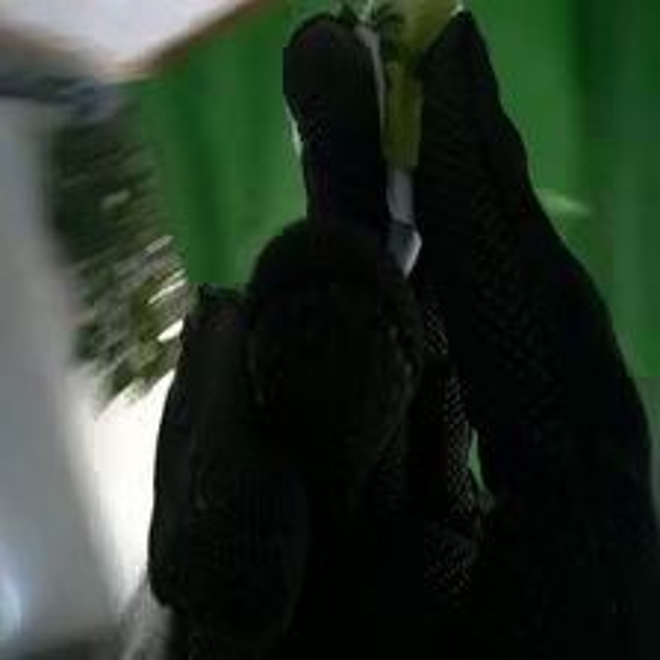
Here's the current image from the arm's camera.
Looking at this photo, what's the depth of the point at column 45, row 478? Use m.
The depth is 2.462 m.

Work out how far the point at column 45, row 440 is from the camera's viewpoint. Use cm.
242.7 cm, roughly.

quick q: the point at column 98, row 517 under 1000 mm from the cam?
Nope

